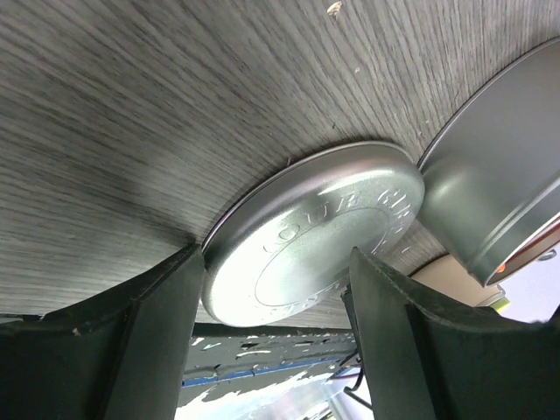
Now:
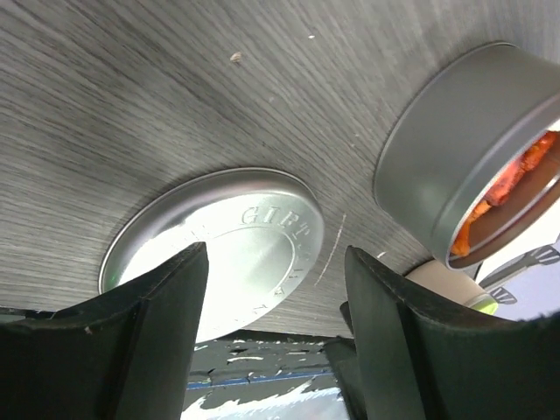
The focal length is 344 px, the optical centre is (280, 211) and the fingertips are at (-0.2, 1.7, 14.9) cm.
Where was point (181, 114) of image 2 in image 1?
[252, 79]
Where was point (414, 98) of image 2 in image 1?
[492, 79]
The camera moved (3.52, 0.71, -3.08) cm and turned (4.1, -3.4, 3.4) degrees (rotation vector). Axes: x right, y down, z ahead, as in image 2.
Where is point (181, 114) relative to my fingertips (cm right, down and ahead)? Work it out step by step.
Match in image 1: (252, 79)
Lens distortion: small
With the camera's turn undone = (252, 79) rotated by (-4.1, 3.4, -3.4) degrees = (266, 108)
Parallax in x = 266 - 181 = 85 px
Pixels from centre = 266 - 280 = -14 px
Depth = (focal length * move right - pixels from centre * move ahead) / parallax = (344 * 3.52 - (-14) * (-3.08)) / 85 = (1210.88 - 43.12) / 85 = 1167.76 / 85 = 13.7 cm
Right of the camera = (x - centre x) * depth / focal length = (181 - 280) * 13.7 / 344 = -3.9 cm
Down from the camera = (y - centre y) * depth / focal length = (114 - 211) * 13.7 / 344 = -3.9 cm
Offset = (right, down, depth) - fingertips = (-3.9, -3.9, 13.7) - (-0.2, 1.7, 14.9) = (-3.7, -5.6, -1.2) cm
Would closing now pinch that exact spot? no
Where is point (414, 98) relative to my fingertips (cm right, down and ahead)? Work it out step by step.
Match in image 1: (492, 79)
Lens distortion: small
With the camera's turn undone = (492, 79) rotated by (-4.1, 3.4, -3.4) degrees = (507, 89)
Parallax in x = 507 - 414 = 93 px
Pixels from centre = 507 - 280 = 227 px
Depth = (focal length * move right - pixels from centre * move ahead) / parallax = (344 * 3.52 - 227 * (-3.08)) / 93 = (1210.88 - (-699.16)) / 93 = 1910.04 / 93 = 20.5 cm
Right of the camera = (x - centre x) * depth / focal length = (414 - 280) * 20.5 / 344 = 8.0 cm
Down from the camera = (y - centre y) * depth / focal length = (98 - 211) * 20.5 / 344 = -6.7 cm
Offset = (right, down, depth) - fingertips = (8.0, -6.7, 20.5) - (-0.2, 1.7, 14.9) = (8.2, -8.4, 5.6) cm
Would closing now pinch that exact spot? no
